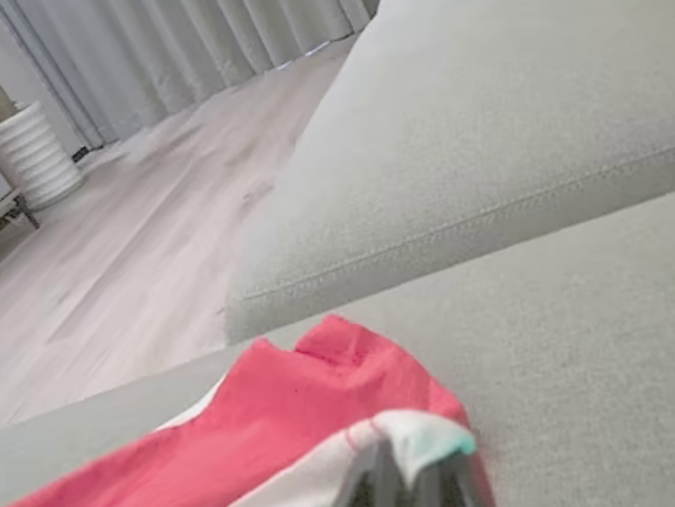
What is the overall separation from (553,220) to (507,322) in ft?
0.884

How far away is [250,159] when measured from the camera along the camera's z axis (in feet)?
8.875

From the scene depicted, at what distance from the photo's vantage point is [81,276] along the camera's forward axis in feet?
7.965

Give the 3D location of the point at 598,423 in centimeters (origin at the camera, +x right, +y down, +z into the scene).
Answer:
(10.3, 6.6, 30.8)

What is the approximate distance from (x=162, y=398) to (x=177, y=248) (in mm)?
1745

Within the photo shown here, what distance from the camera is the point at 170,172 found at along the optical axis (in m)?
3.071

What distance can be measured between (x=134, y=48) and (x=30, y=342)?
89.11 inches

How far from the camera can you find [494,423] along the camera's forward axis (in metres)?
0.335

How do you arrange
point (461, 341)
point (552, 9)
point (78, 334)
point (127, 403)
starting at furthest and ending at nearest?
point (78, 334) → point (552, 9) → point (127, 403) → point (461, 341)

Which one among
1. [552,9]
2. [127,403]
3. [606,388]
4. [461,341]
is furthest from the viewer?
[552,9]

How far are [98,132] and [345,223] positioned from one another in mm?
3774

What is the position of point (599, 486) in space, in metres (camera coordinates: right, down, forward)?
(0.095, 0.083, 0.280)

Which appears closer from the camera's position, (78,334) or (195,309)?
(195,309)

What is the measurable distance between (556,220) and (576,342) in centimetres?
30.6

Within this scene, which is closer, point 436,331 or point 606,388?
point 606,388

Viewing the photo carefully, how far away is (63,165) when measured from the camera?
359.9 cm

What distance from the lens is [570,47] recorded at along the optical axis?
839 mm

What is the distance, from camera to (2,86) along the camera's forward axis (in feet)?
11.708

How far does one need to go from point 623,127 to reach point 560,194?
70mm

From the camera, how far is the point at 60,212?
340.1 centimetres

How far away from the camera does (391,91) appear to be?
3.191ft

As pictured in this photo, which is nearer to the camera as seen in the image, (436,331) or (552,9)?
(436,331)

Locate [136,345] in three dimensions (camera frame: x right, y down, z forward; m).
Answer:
(-0.426, 0.199, 1.757)
